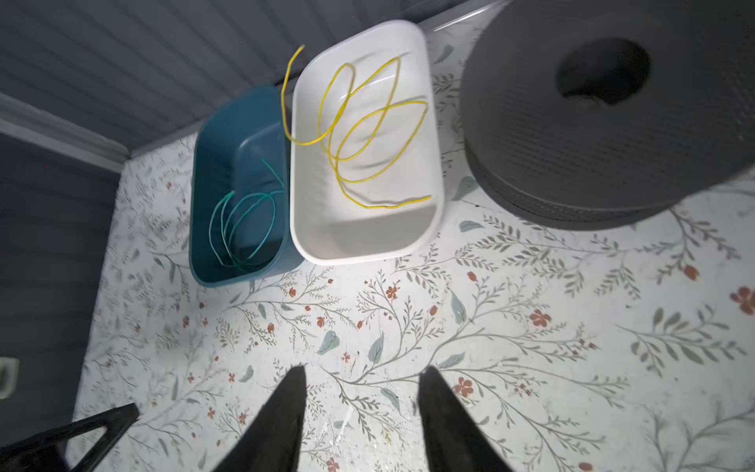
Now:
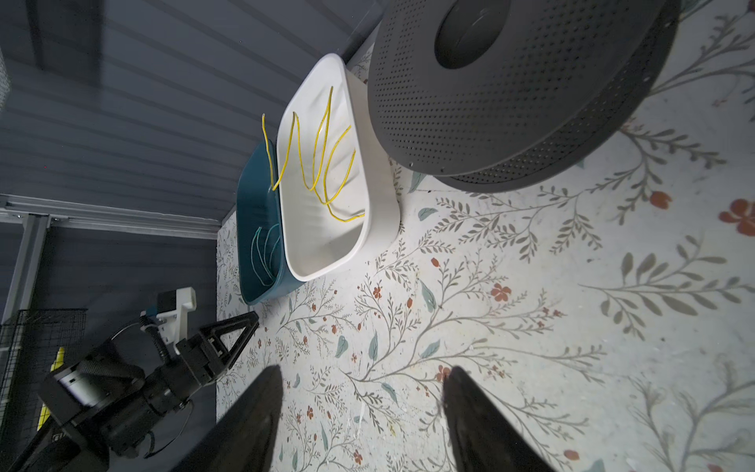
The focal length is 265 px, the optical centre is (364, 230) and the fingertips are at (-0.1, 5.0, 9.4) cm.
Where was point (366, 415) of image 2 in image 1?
[353, 421]
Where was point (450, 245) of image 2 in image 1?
[492, 263]
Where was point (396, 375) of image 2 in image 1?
[403, 381]
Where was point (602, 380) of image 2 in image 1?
[623, 406]
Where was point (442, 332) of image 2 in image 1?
[469, 345]
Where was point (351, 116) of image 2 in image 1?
[426, 95]
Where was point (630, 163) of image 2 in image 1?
[673, 238]
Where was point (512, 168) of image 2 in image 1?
[585, 214]
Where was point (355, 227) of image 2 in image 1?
[376, 217]
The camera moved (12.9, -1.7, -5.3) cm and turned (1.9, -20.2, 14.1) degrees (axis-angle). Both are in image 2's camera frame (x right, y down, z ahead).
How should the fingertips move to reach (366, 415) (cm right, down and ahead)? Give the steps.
In image 1: (353, 421)
Lens distortion: small
With the camera's turn undone = (353, 421) rotated by (-1.9, 20.2, -14.1) degrees = (504, 436)
Parallax in x = 504 - 366 = 138 px
Pixels from centre = 504 - 364 = 140 px
Depth = (focal length * move right - pixels from centre * move ahead) / parallax = (265 * 12.9 - 140 * (-5.3)) / 138 = (3418.5 - (-742)) / 138 = 4160.5 / 138 = 30.1 cm
Right of the camera ~ 0.3 cm
Down from the camera ~ 19.7 cm
From the fingertips = (right, down, depth) - fingertips = (0.3, 19.7, 30.1) - (-0.1, 5.0, 9.4) = (0.4, 14.7, 20.7) cm
If I closed now, would that point be between the fingertips? no
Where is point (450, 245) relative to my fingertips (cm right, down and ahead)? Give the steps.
In image 1: (492, 263)
Lens distortion: small
With the camera's turn undone = (492, 263) rotated by (-1.9, 20.2, -14.1) degrees = (646, 227)
Parallax in x = 646 - 450 = 196 px
Pixels from centre = 646 - 364 = 282 px
Depth = (focal length * move right - pixels from centre * move ahead) / parallax = (265 * 12.9 - 282 * (-5.3)) / 196 = (3418.5 - (-1494.6)) / 196 = 4913.1 / 196 = 25.1 cm
Right of the camera = (x - centre x) * depth / focal length = (450 - 364) * 25.1 / 265 = 8.1 cm
Down from the camera = (y - centre y) * depth / focal length = (245 - 230) * 25.1 / 265 = 1.4 cm
From the fingertips = (right, down, depth) - fingertips = (8.1, 1.4, 25.1) - (-0.1, 5.0, 9.4) = (8.2, -3.6, 15.7) cm
If I closed now, would that point be between the fingertips? no
